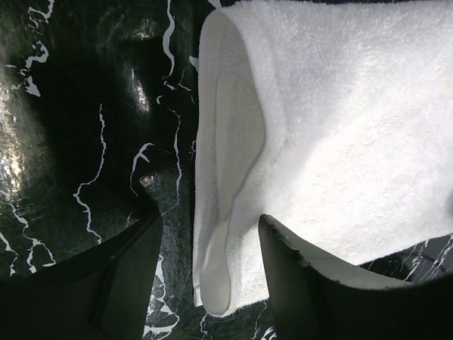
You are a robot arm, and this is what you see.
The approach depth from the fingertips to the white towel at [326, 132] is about 24 millimeters.
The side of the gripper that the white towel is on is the right.
